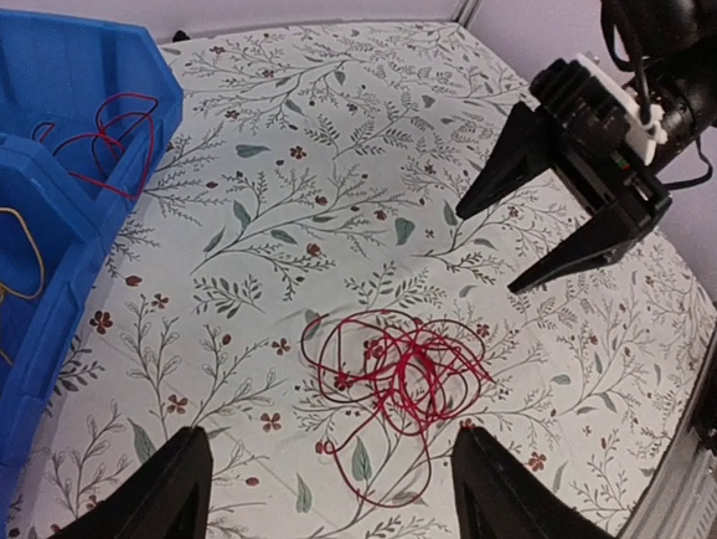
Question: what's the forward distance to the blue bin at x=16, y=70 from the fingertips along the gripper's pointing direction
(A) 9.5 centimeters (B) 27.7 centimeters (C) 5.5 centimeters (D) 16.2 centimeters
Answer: B

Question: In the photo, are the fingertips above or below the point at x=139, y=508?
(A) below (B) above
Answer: B

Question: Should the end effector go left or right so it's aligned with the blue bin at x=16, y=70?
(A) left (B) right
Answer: A

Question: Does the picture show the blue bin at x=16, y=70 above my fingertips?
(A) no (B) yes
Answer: B

